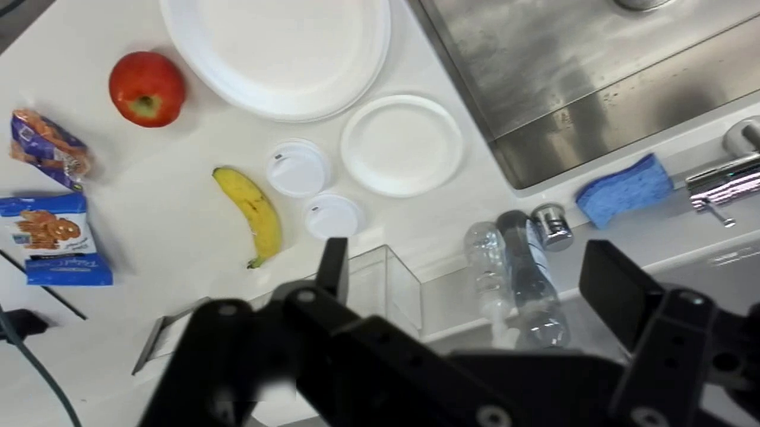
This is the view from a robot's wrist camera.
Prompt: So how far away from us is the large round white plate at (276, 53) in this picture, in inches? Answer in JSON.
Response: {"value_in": 18}

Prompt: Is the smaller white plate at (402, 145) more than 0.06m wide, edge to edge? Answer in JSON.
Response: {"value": true}

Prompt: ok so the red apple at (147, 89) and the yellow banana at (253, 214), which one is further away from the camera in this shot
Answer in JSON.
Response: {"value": "yellow banana"}

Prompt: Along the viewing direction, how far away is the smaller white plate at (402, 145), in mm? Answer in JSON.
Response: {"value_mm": 538}

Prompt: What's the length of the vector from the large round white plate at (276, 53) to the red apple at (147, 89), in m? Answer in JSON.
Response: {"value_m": 0.13}

